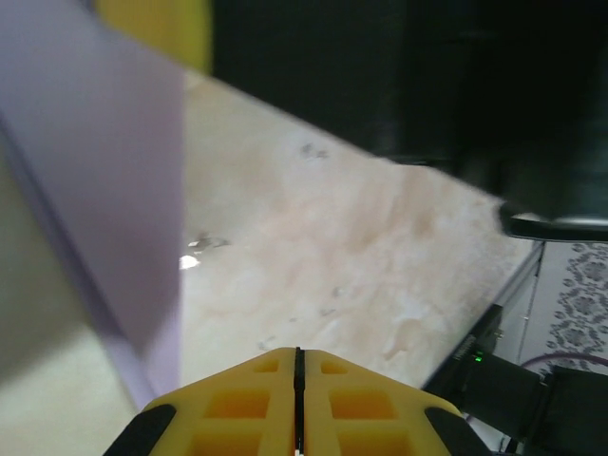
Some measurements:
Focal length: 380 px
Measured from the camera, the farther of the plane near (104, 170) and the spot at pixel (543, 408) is the spot at pixel (543, 408).
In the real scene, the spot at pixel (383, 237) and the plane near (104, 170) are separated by 14 cm, point to point.
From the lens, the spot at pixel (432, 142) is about 7 cm away.
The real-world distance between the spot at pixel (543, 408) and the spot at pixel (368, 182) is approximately 27 cm.
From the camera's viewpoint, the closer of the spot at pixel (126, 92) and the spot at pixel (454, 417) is the spot at pixel (454, 417).
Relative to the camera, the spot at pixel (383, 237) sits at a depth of 20 cm.
